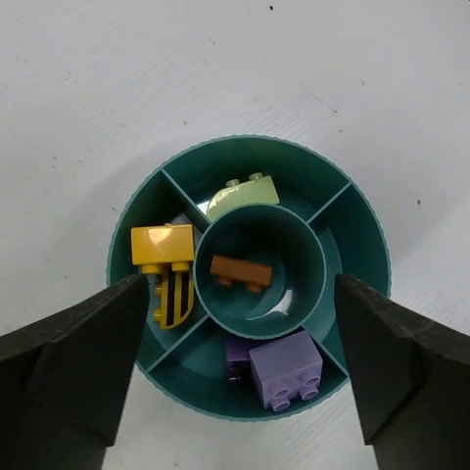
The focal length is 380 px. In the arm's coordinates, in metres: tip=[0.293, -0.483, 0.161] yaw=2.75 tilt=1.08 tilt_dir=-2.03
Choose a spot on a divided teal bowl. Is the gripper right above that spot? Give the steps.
Divided teal bowl: at (184, 362)
Where the gripper would land: (224, 294)
Gap right in the picture ≈ -0.026 m
Gap up in the picture ≈ -0.045 m
Picture right, in the arm's axes = (cos(yaw), sin(yaw)) = (cos(2.75), sin(2.75)) = (-0.924, 0.382)
Picture up, in the arm's axes = (-sin(yaw), cos(yaw)) = (-0.382, -0.924)
Move = gap right × picture right + gap up × picture up = -0.026 × (-0.924, 0.382) + (-0.045) × (-0.382, -0.924) = (0.041, 0.032) m
Target = tip + move = (0.293, -0.483) + (0.041, 0.032) = (0.334, -0.451) m
Distance to move = √(0.041² + 0.032²) = 0.052 m
Lined up (within 0.02 m)? 0.052 ≥ 0.02, so no
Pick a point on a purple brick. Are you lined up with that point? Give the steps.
Purple brick: at (286, 366)
Where the gripper would land: (224, 294)
Gap right in the picture ≈ 0.026 m
Gap up in the picture ≈ -0.038 m
Picture right, in the arm's axes = (cos(yaw), sin(yaw)) = (cos(2.75), sin(2.75)) = (-0.924, 0.382)
Picture up, in the arm's axes = (-sin(yaw), cos(yaw)) = (-0.382, -0.924)
Move = gap right × picture right + gap up × picture up = 0.026 × (-0.924, 0.382) + (-0.038) × (-0.382, -0.924) = (-0.010, 0.045) m
Target = tip + move = (0.293, -0.483) + (-0.010, 0.045) = (0.283, -0.438) m
Distance to move = √((-0.010)² + 0.045²) = 0.046 m
Lined up (within 0.02 m)? 0.046 ≥ 0.02, so no
